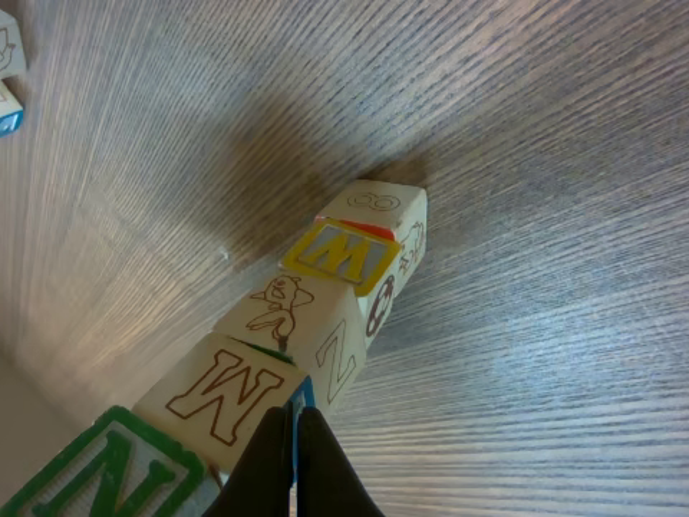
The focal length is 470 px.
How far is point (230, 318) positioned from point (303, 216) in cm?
9.5

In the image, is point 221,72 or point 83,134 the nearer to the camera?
point 221,72

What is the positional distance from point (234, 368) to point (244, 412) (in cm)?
1.3

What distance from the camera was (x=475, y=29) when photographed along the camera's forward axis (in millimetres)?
136

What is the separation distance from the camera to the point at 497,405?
217mm

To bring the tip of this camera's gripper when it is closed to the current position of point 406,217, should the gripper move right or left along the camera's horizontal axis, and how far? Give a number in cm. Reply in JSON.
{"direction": "right", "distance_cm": 3.1}

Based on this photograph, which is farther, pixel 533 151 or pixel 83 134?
pixel 83 134

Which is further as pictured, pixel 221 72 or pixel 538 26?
pixel 221 72

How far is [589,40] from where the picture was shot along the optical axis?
126 millimetres

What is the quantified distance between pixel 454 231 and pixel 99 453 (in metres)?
0.13

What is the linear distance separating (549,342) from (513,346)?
0.01 meters

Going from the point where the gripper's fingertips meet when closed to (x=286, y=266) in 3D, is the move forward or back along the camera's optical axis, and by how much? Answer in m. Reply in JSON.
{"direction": "forward", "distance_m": 0.045}

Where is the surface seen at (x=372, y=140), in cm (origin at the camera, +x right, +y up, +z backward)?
(1.0, 4.3, -17.1)

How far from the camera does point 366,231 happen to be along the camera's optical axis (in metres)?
0.15

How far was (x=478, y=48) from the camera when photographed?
138 mm

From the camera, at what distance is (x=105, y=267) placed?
340 mm

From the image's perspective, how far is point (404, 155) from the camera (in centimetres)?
16.8

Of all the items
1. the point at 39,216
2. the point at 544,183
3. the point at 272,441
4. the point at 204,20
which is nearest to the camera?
the point at 272,441

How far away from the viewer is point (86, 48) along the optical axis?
21.5 centimetres

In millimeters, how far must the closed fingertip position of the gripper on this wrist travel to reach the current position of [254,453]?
25

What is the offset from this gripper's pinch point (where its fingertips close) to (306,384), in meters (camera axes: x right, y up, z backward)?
(0.002, 0.005, -0.015)

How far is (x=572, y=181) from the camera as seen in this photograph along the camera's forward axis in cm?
14.7

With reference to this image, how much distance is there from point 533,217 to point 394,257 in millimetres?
49

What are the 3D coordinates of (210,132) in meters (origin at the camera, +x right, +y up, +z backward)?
(-0.062, 0.057, -0.207)

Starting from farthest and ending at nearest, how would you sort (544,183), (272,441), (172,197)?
1. (172,197)
2. (544,183)
3. (272,441)

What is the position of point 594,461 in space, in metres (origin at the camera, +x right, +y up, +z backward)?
(0.104, -0.085, -0.207)

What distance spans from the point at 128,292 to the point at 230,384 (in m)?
0.28
